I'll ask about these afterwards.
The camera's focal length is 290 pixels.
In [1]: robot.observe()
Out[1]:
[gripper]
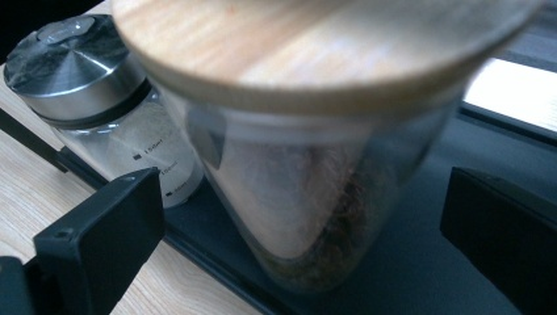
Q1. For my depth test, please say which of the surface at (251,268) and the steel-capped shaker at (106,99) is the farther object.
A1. surface at (251,268)

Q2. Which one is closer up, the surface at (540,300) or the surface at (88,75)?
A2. surface at (540,300)

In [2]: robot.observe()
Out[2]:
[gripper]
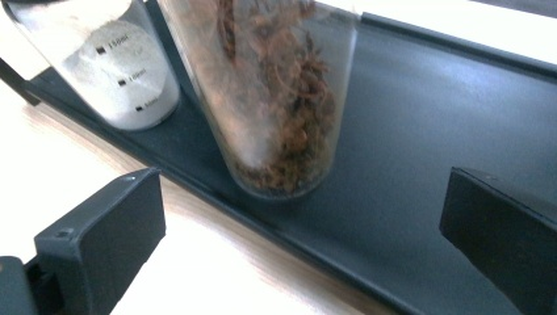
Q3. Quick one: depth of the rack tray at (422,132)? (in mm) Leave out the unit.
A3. 180

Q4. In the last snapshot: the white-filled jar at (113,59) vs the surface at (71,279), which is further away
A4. white-filled jar at (113,59)

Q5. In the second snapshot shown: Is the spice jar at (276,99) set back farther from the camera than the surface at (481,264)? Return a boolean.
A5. True

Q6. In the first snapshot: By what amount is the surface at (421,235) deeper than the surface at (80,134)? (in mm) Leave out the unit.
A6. 47

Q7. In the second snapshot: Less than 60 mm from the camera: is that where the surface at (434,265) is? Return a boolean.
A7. False

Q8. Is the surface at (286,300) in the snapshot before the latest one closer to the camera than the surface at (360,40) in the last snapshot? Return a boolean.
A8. True

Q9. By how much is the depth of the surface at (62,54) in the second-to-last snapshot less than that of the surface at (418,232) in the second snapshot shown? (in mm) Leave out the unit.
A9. 28

